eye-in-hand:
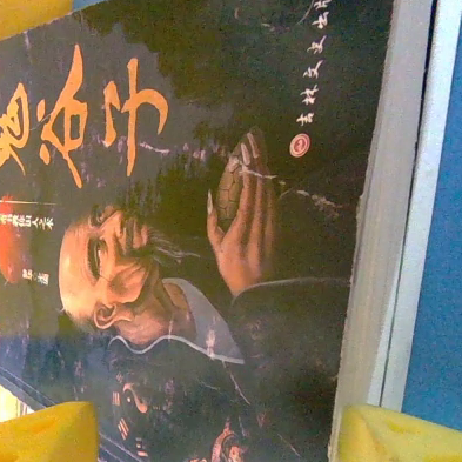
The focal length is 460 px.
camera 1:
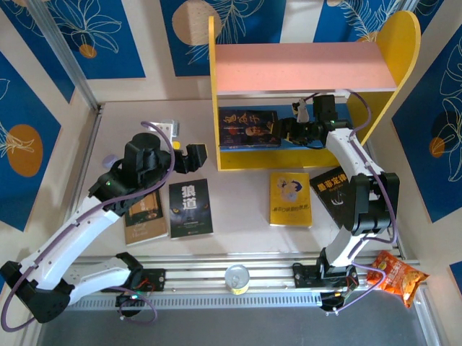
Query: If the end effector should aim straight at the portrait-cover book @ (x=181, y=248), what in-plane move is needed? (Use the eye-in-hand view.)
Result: The move is 1.0 centimetres to the left and 2.2 centimetres up.
